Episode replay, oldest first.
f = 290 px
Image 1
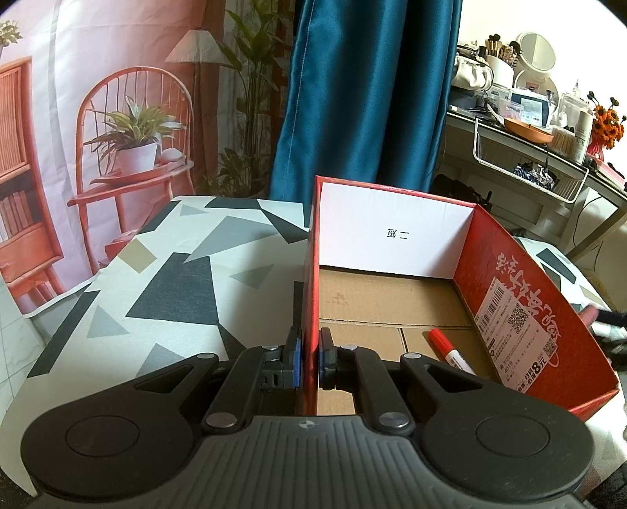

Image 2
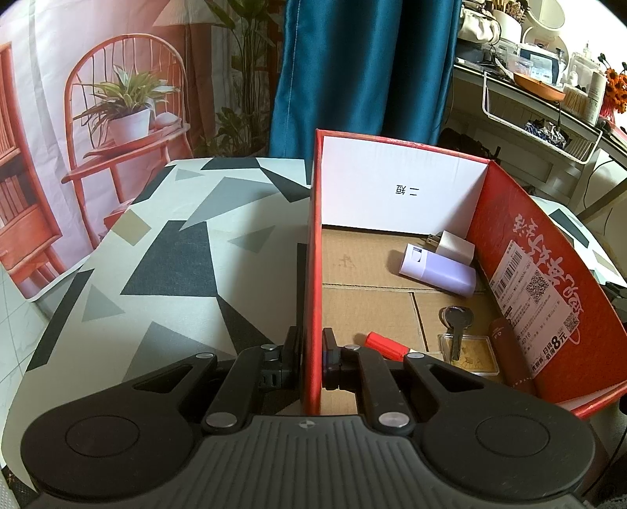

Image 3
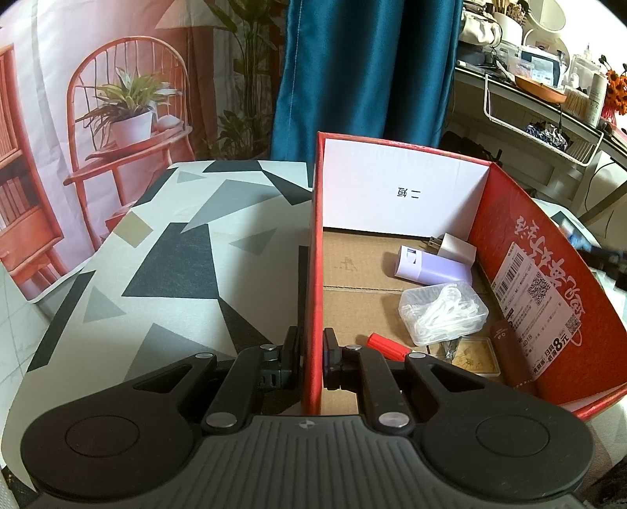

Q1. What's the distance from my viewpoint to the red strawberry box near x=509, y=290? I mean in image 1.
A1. 26.9 cm.

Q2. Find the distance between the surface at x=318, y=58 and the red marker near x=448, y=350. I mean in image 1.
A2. roughly 50.0 cm

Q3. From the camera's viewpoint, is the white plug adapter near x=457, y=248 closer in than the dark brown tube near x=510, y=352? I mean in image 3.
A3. nope

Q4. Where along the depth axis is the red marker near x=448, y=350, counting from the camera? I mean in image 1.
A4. Roughly 28.4 cm from the viewpoint.

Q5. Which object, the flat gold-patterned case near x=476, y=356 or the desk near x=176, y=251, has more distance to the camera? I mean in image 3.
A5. It would be the desk.

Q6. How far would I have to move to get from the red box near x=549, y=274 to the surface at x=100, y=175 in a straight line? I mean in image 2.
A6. ~99.7 cm

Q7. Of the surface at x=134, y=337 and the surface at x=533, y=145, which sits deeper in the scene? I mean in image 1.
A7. The surface at x=533, y=145 is further.

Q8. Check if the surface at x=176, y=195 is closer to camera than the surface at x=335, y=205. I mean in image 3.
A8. nope

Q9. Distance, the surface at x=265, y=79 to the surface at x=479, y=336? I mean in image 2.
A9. Best guess: 120.0 cm.

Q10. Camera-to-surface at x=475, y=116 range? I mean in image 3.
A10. Approximately 99.8 cm.

